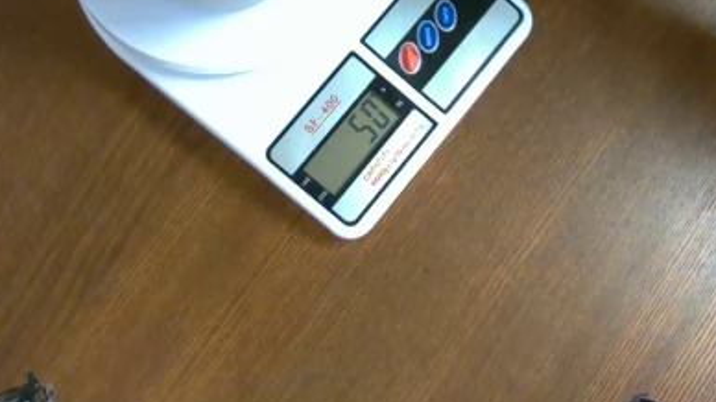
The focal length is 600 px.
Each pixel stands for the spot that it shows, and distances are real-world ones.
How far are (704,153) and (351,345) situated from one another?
210mm

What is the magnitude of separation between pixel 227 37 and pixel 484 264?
16.7 cm

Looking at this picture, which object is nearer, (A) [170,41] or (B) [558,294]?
(A) [170,41]

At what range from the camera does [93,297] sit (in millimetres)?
293

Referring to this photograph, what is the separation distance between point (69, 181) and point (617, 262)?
0.283 metres

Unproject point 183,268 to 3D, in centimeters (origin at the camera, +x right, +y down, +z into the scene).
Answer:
(-8.8, 3.4, 29.8)

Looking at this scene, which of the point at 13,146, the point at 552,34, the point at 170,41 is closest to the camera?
the point at 170,41

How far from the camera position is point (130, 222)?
30.0 cm

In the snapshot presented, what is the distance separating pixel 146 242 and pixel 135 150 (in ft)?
0.158

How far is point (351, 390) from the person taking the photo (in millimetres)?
292

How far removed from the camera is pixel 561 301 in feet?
0.997

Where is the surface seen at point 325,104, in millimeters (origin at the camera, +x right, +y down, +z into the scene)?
(-16, -47, 292)

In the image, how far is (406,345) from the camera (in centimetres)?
29.7

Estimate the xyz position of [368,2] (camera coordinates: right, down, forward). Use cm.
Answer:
(0.5, -9.8, 29.8)

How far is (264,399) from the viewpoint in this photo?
29.0cm

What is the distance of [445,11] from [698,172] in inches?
6.19

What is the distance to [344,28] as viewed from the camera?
11.65 inches

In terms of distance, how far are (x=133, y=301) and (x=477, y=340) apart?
0.172 m

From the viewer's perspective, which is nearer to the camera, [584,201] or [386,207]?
[386,207]

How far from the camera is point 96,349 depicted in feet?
0.950

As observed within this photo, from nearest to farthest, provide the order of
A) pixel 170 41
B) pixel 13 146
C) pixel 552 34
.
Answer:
pixel 170 41, pixel 13 146, pixel 552 34

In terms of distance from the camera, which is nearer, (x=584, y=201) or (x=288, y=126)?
(x=288, y=126)

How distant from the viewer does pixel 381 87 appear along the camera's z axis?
11.66 inches
